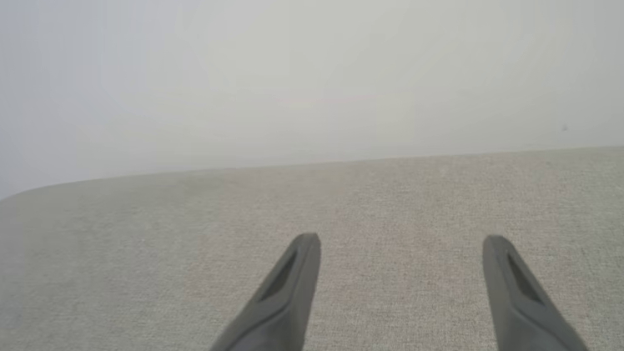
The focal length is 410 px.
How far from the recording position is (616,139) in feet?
1.835

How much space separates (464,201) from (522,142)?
0.320 metres

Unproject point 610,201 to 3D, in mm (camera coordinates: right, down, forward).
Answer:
(256, 23, 315)

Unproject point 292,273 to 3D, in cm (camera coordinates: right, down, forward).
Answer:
(-0.4, 2.2, 9.4)

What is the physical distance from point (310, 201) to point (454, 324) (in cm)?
21.1

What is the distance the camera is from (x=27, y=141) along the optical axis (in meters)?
0.835

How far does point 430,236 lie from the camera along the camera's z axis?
0.331 m

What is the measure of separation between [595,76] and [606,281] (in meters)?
0.411

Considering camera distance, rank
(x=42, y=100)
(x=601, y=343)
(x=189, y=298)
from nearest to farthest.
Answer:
(x=601, y=343), (x=189, y=298), (x=42, y=100)

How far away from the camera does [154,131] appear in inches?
30.08

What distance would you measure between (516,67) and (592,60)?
105 millimetres

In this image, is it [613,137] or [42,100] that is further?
[42,100]

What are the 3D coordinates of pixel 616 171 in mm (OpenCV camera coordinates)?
(296, -4, 354)

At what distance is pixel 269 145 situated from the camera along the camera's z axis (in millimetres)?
727

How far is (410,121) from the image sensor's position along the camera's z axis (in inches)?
25.50

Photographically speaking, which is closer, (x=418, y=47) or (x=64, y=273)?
(x=64, y=273)

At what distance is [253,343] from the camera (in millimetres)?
80

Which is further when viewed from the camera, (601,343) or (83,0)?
(83,0)

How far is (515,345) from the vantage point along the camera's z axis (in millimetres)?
81

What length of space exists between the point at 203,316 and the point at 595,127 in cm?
58.7

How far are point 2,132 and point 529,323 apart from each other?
0.957 m

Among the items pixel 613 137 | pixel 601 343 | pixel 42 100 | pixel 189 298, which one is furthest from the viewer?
pixel 42 100

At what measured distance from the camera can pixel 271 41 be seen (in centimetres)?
63.4
